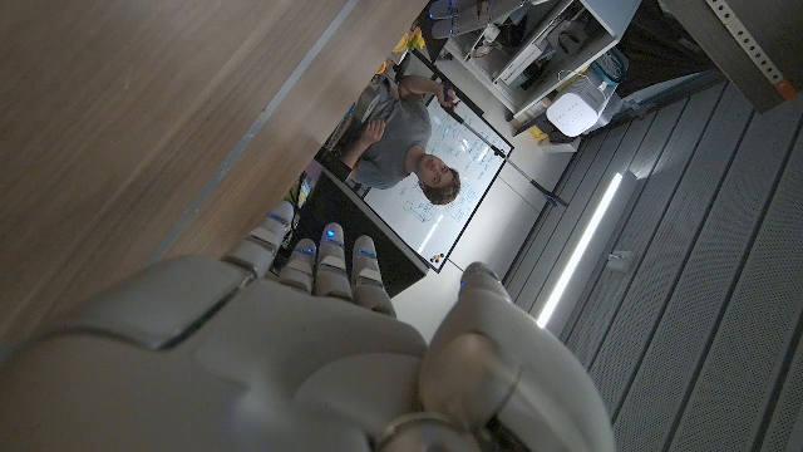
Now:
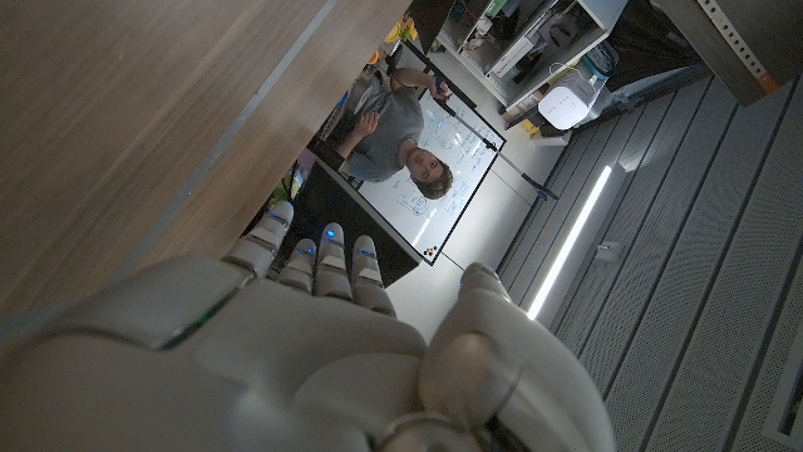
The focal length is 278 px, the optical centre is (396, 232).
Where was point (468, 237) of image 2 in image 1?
[475, 244]
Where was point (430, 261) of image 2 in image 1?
[437, 269]
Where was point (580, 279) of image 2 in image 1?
[590, 288]
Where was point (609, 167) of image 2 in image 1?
[619, 174]
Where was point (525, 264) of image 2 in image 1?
[533, 272]
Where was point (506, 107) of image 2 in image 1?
[514, 113]
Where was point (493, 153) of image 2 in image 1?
[501, 160]
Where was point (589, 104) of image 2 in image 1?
[598, 111]
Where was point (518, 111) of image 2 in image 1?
[526, 117]
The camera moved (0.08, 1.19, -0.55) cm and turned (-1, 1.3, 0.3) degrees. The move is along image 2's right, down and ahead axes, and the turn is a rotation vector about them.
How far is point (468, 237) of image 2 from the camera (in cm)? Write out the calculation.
In image 1: (475, 244)
Lens distortion: small
Without the rotation = (475, 244) rotated by (1, -1.3, -0.3) degrees = (468, 239)
Disparity in y = 239 - 237 = 2 px, too small to triangulate
Depth by eye ~ 252.2 cm
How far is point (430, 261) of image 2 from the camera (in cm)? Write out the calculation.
In image 1: (437, 269)
Lens distortion: small
Without the rotation = (437, 269) rotated by (1, -1.3, -0.3) degrees = (431, 264)
Disparity in y = 264 - 261 = 3 px, too small to triangulate
Depth by eye ~ 228.5 cm
